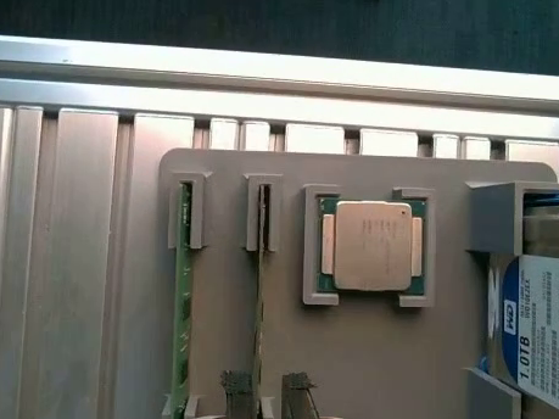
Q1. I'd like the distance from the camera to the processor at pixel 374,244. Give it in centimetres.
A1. 23.5 centimetres

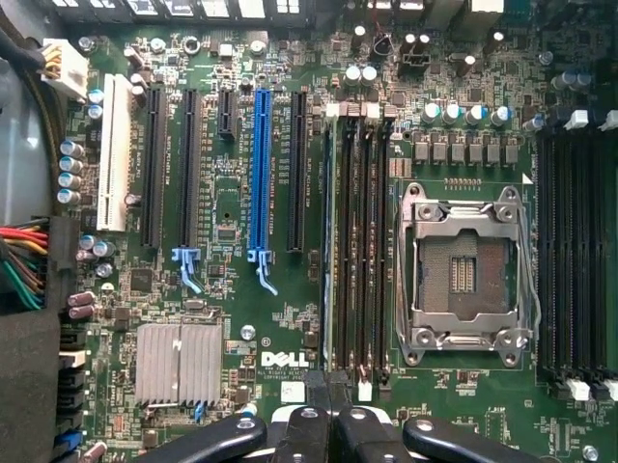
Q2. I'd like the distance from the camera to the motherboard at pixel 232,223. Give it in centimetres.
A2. 21.9 centimetres

